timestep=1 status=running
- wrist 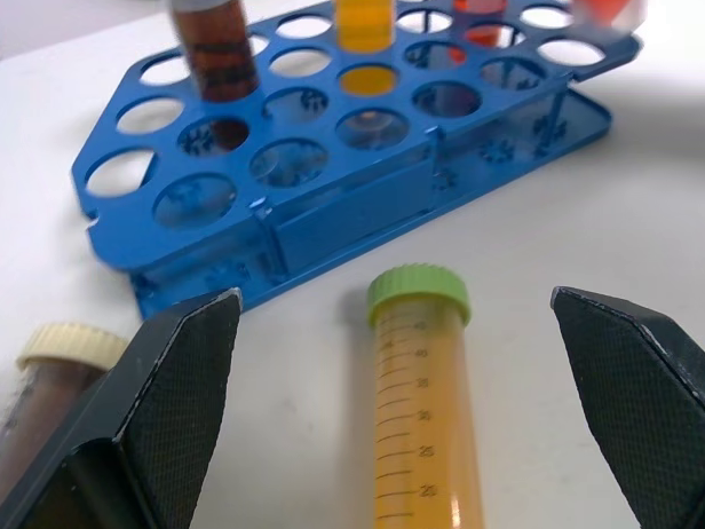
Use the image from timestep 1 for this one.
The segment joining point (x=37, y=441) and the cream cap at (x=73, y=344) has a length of 29 millimeters.
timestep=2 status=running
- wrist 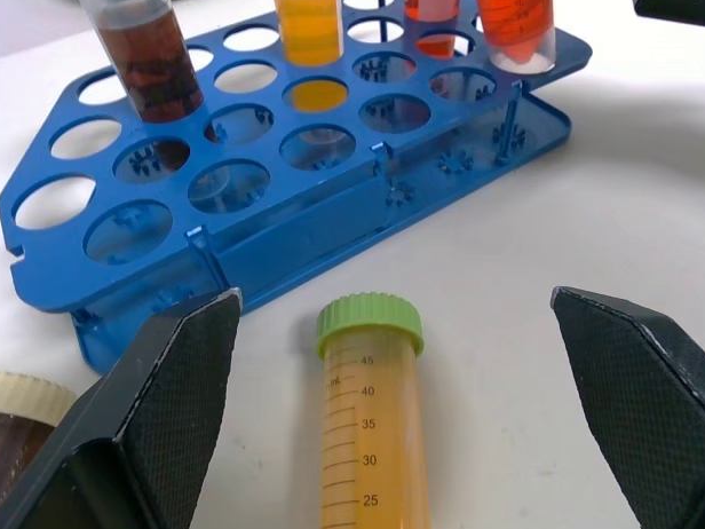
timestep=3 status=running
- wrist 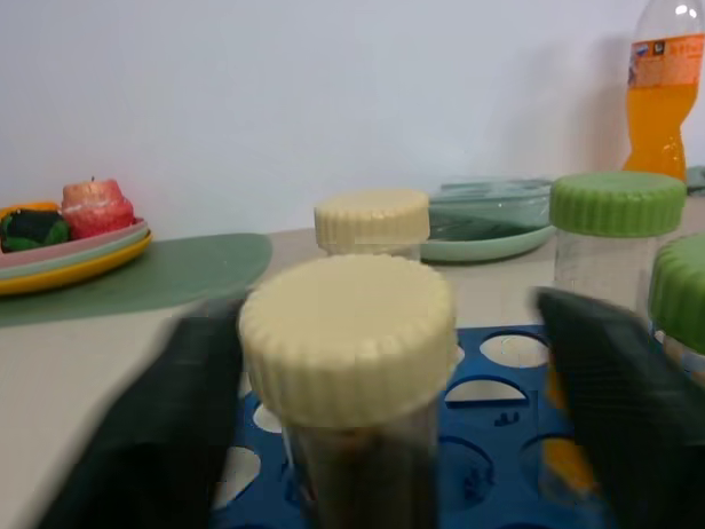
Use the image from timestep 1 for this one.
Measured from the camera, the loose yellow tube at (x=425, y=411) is 122 millimeters away.
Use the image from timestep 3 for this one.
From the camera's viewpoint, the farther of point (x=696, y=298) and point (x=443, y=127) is point (x=443, y=127).
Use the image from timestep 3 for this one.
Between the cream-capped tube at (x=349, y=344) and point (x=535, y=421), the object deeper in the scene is point (x=535, y=421).
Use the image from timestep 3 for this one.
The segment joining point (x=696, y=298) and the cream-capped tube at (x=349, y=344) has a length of 54 millimeters.
